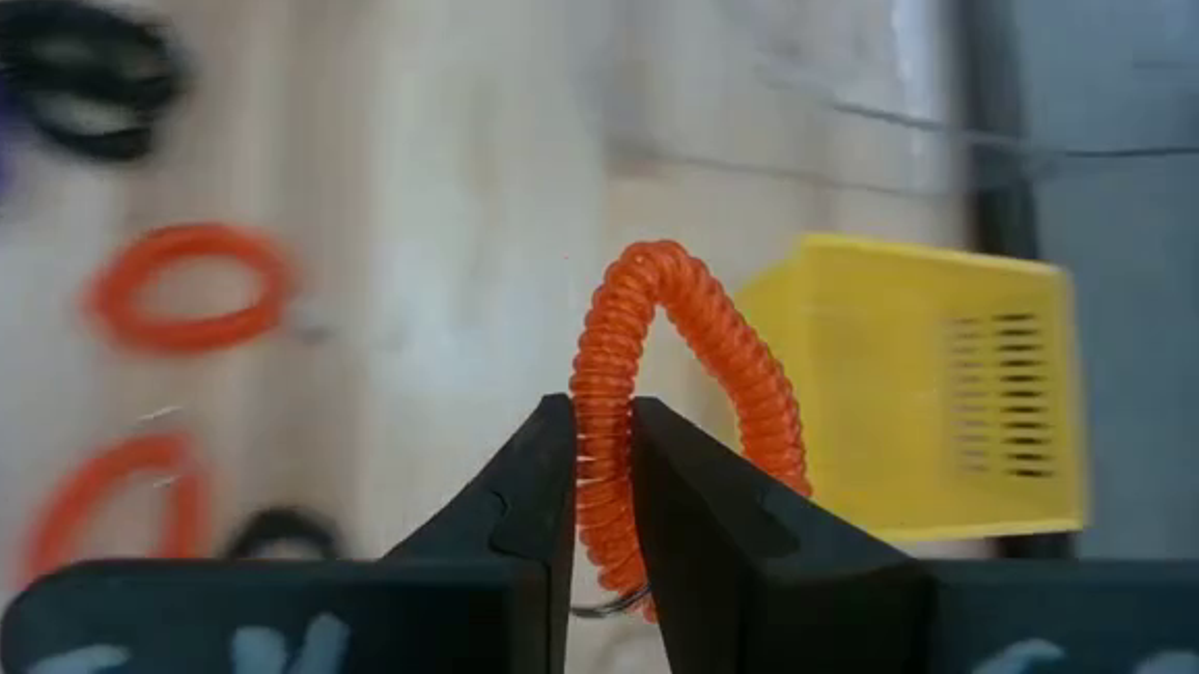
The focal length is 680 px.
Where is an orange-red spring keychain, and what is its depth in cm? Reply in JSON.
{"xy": [656, 272], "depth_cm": 11.2}
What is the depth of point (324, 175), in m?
0.24
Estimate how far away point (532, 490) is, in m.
0.07
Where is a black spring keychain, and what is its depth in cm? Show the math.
Pixel: (81, 52)
Edge pixels: (53, 141), (97, 5)
Span in the image = √((97 - 53)² + (141 - 5)²) = 143 px
True span ≈ 4.6 cm
Depth = focal length · true span / span in the image = 680 · 4.6 / 143 = 21.9 cm
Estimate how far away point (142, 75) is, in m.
0.22
